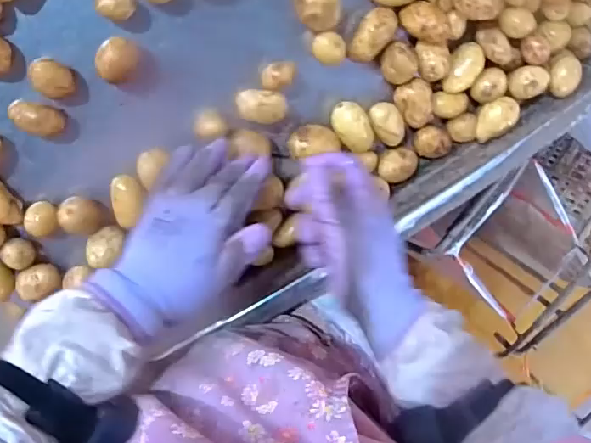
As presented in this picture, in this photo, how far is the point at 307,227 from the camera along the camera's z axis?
1.421ft

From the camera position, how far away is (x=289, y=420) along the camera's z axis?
304 millimetres

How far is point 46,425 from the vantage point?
30.3 cm

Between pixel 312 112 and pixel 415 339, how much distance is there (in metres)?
0.269

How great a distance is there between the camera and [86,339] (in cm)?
33.8

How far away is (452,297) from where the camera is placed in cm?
136.1

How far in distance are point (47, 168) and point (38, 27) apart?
0.146 metres

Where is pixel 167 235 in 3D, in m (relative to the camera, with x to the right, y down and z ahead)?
(-0.102, 0.012, 0.409)

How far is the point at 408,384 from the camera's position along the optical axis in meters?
0.384

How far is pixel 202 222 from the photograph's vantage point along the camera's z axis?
1.369 ft

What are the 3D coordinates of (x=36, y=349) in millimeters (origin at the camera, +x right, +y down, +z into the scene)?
(-173, 88, 314)

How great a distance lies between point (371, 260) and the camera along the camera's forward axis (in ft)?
1.306

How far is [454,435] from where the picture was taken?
0.360 m

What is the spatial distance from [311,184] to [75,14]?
0.273 metres

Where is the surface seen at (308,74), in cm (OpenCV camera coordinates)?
(1.5, -15.1, 52.5)

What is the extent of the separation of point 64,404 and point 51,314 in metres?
0.065
